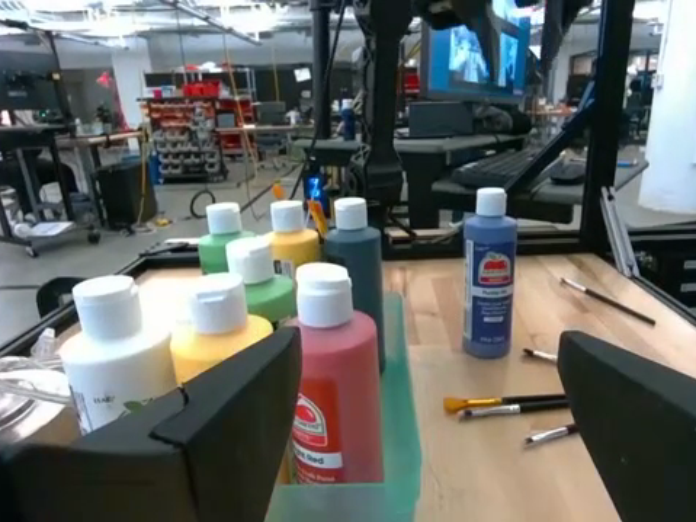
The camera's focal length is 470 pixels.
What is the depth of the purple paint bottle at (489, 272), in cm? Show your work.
Actual size ≈ 4.5 cm
Opposite edges: (465, 272), (513, 272)
Apparent size = 513 - 465 = 48 px
Depth = focal length · actual size / apparent size = 470 · 4.5 / 48 = 44.1 cm
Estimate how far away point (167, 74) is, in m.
4.305
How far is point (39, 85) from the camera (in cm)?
347.7
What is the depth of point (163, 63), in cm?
437.4
